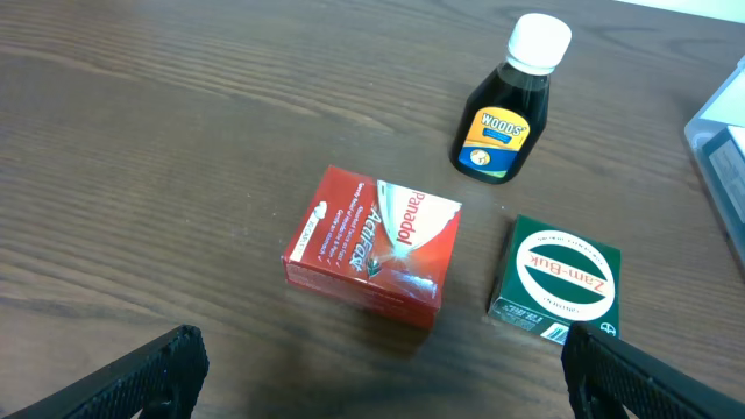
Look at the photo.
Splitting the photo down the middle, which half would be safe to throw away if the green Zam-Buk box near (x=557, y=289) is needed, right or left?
left
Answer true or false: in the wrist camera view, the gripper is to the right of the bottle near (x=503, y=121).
false
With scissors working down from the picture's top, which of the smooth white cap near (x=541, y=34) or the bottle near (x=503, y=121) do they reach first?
the smooth white cap
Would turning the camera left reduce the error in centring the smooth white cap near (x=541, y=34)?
no
